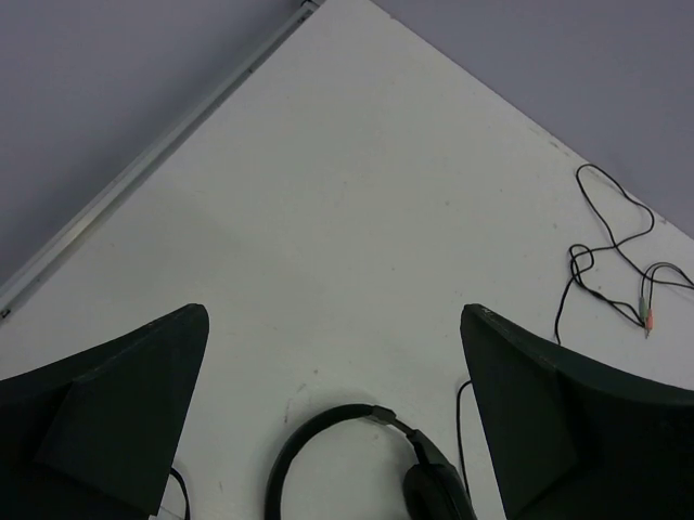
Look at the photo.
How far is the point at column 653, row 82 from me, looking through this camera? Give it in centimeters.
55.7
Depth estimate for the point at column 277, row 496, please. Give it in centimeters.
38.3
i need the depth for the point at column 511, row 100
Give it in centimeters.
67.3
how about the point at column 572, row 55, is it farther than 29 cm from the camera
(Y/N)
Y
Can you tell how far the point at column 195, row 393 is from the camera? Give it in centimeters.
39.4
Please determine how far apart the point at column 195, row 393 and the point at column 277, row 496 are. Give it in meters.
0.120
